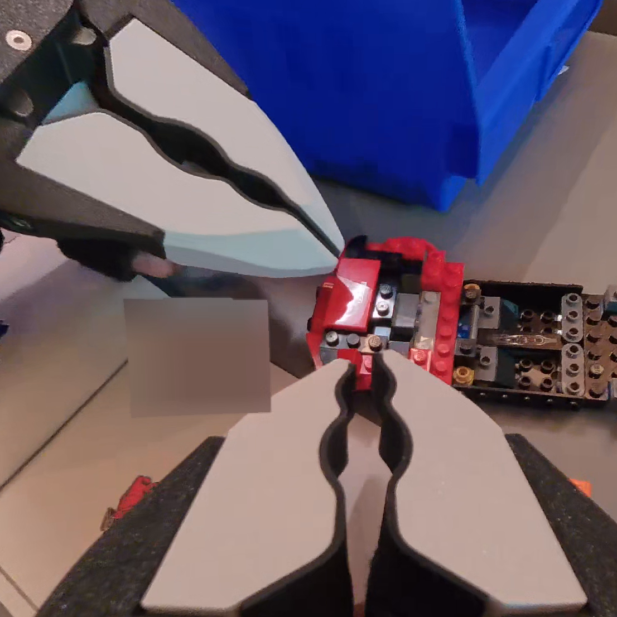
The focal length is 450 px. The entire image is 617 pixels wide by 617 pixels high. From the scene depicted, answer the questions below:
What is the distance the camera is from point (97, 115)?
155 mm

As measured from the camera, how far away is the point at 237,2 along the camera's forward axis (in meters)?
0.197

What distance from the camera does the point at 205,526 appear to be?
7.2 centimetres

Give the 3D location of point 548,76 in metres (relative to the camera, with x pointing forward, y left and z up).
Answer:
(0.204, -0.105, 0.096)

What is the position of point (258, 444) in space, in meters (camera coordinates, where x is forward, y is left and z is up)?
(0.092, 0.010, -0.029)

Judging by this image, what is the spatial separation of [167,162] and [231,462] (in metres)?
0.102

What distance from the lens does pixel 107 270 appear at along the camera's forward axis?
0.573 ft

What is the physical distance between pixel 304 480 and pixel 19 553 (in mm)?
149

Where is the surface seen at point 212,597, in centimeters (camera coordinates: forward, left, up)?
(6.0, 1.4, -4.2)

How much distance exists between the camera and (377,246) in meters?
0.192

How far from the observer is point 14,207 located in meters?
0.140

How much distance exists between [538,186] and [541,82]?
4.5 centimetres

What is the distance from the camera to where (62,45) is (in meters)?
0.163

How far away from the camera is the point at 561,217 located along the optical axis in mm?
213

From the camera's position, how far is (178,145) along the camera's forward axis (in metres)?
0.168
